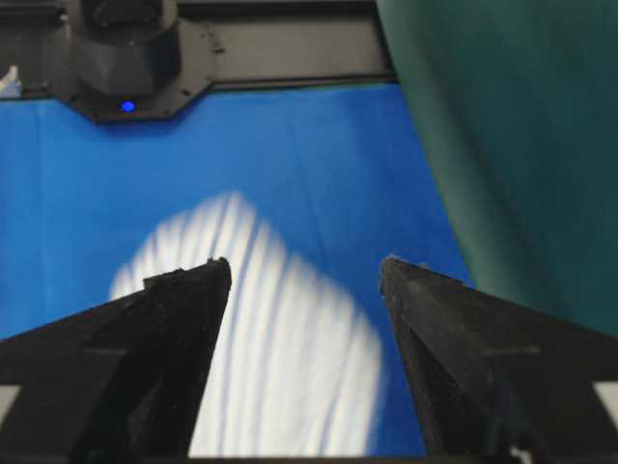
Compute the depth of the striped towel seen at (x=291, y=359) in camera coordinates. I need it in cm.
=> It's roughly 58.6 centimeters from the lens.
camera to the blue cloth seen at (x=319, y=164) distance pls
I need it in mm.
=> It's 688 millimeters away.
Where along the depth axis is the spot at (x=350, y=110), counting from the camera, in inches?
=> About 28.9 inches from the camera.
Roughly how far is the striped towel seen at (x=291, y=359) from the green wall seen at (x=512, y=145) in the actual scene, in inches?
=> Estimated: 11.0 inches.
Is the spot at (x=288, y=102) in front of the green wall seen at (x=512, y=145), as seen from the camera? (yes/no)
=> No
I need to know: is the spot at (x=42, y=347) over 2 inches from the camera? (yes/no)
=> Yes
